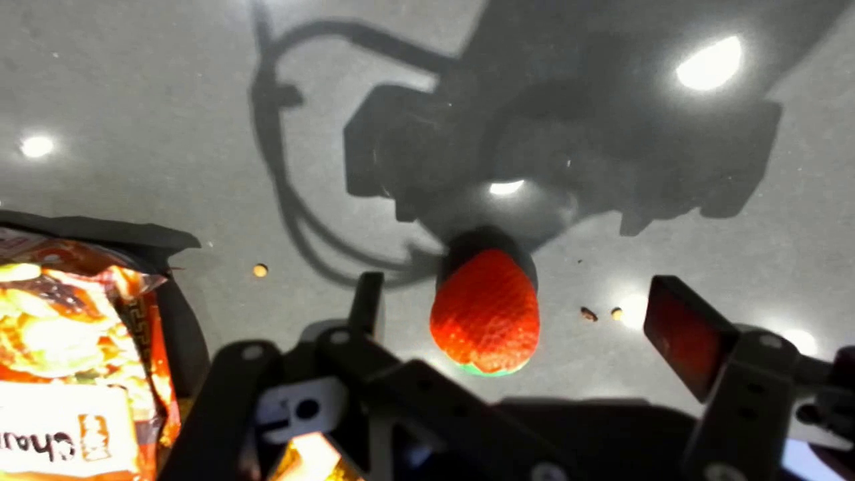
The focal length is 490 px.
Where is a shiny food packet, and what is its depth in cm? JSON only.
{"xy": [61, 334], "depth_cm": 20.9}
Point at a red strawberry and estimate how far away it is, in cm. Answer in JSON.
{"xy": [487, 314], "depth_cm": 18.4}
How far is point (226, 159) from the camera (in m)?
0.210
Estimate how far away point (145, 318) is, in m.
0.218
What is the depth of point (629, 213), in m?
0.205
